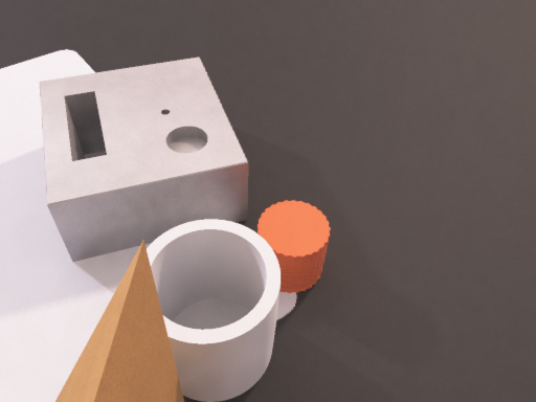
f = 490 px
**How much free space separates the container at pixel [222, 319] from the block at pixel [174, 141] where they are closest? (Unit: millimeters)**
35 mm.

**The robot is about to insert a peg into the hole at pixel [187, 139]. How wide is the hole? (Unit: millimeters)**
20 mm.

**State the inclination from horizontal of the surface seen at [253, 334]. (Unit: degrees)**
90°.

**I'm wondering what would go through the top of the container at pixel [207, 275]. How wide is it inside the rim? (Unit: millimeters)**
41 mm.

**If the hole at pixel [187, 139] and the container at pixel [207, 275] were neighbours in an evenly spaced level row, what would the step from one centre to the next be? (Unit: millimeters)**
85 mm.

